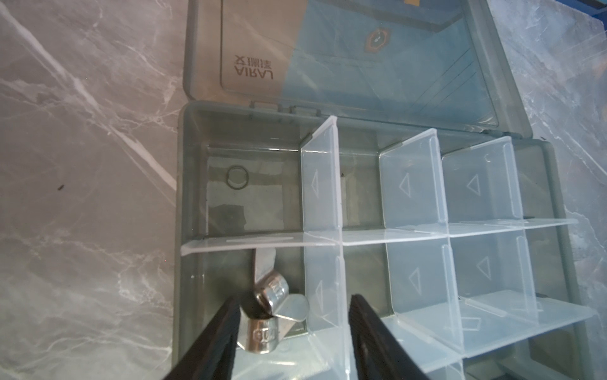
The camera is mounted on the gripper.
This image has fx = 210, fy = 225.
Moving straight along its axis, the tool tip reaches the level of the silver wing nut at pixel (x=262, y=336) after 11 mm.
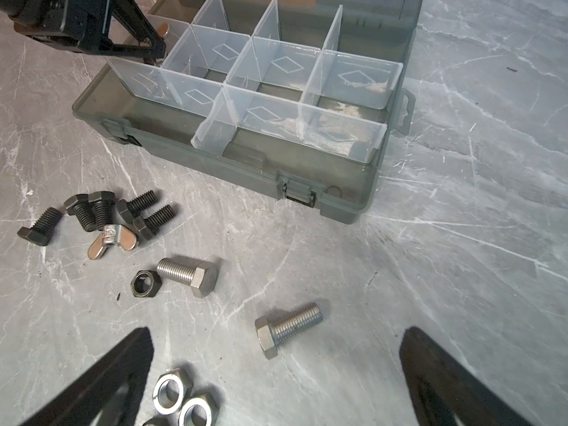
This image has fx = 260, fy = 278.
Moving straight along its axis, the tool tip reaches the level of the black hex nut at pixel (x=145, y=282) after 111 mm.
